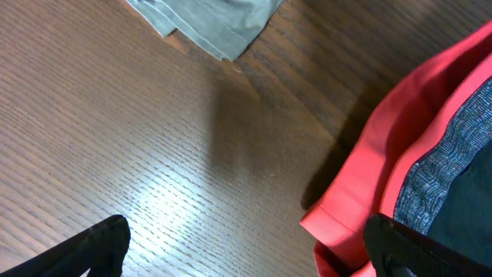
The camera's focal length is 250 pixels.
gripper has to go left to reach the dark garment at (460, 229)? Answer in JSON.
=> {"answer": false}
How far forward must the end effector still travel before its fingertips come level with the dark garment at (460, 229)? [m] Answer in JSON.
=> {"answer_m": 0.058}
